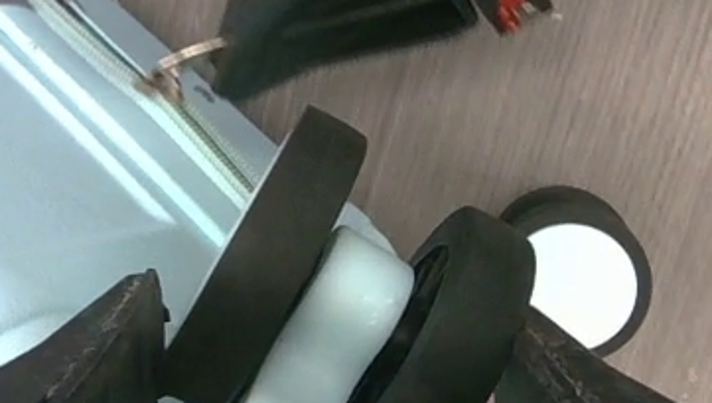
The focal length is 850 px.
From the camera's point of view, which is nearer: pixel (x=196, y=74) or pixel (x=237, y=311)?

pixel (x=237, y=311)

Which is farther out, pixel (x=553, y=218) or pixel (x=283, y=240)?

Pixel (x=553, y=218).

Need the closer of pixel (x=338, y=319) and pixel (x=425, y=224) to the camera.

It's pixel (x=338, y=319).

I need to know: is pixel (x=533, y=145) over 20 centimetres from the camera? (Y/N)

Y

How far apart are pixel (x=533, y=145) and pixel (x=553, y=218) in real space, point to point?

approx 4.0 centimetres

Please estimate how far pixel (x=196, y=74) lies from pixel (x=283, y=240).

Estimated: 15.4 centimetres.

